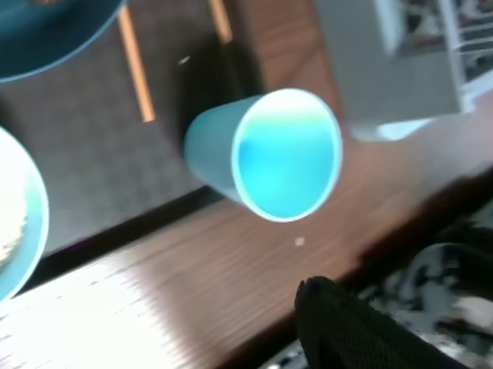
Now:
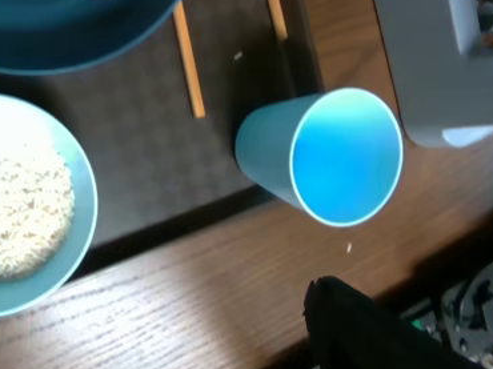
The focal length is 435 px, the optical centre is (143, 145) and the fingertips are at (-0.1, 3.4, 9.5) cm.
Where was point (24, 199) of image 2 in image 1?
out of view
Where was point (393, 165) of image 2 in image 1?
[331, 161]
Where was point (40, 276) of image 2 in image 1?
out of view
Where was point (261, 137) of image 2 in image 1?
[207, 140]
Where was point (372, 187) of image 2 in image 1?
[314, 182]
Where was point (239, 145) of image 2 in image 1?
[188, 148]
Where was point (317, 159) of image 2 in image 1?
[262, 158]
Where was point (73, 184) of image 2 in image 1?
[25, 193]
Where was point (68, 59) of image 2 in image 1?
[14, 67]
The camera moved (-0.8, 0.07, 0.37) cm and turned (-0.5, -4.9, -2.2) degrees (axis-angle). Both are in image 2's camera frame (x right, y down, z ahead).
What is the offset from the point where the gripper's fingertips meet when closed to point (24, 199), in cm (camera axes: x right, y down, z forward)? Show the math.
Same point in image 1: out of view, so can't triangulate
Depth by eye ≈ 25.5 cm
Right of the camera = (x − centre x) × depth ÷ focal length = (24 − 143) × 25.5 ÷ 435 = -7.0 cm
Down from the camera = (y − centre y) × depth ÷ focal length = (199 − 145) × 25.5 ÷ 435 = 3.2 cm
Offset = (right, down, depth) − fingertips = (-7.0, 3.2, 25.5) − (-0.1, 3.4, 9.5) = (-6.9, -0.2, 16.0) cm
Between the fingers? no
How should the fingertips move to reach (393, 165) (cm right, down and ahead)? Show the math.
Same point in image 1: (331, 161)
Lens distortion: small, but the point shifts too little to triangulate reliably
Depth by eye ≈ 25.0 cm
Right of the camera ≈ 14.6 cm
Down from the camera ≈ 1.2 cm
Offset = (right, down, depth) − fingertips = (14.6, 1.2, 25.0) − (-0.1, 3.4, 9.5) = (14.7, -2.2, 15.5) cm
Between the fingers? no
